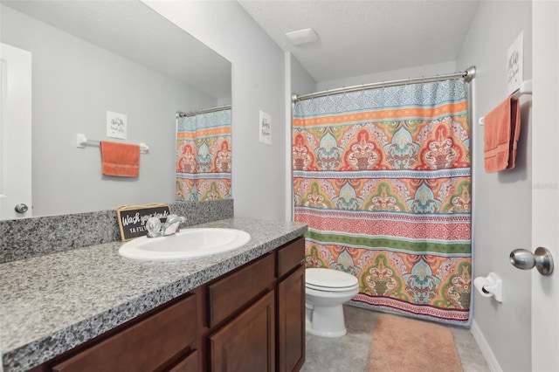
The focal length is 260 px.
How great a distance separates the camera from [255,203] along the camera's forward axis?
6.44ft

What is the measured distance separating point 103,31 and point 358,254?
84.4 inches

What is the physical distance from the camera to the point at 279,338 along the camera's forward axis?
1.17 metres

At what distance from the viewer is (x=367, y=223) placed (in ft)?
7.14

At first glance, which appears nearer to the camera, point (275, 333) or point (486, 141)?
point (275, 333)

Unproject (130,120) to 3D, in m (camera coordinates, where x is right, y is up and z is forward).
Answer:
(-0.62, 0.27, 1.10)

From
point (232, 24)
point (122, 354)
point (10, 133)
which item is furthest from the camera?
point (232, 24)

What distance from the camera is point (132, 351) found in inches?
21.7

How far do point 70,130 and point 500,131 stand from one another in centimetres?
179

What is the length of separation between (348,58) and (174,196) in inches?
81.9

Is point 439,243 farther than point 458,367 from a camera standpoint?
Yes

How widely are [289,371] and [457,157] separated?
1780 millimetres

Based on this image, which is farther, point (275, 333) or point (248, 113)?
point (248, 113)

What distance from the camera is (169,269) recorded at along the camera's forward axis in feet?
2.30

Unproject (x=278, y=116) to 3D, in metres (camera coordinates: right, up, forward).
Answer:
(-0.01, 0.60, 2.29)

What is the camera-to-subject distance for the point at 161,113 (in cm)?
124

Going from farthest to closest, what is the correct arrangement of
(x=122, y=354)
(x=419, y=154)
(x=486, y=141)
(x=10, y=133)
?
(x=419, y=154) → (x=486, y=141) → (x=10, y=133) → (x=122, y=354)

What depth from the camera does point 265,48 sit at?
2082mm

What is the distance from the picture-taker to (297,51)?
7.81ft

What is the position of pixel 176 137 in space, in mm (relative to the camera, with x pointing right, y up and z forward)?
(-514, 243, 1322)

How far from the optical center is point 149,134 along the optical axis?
1.19 meters

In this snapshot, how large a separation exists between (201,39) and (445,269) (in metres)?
2.25

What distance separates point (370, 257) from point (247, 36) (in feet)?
6.36
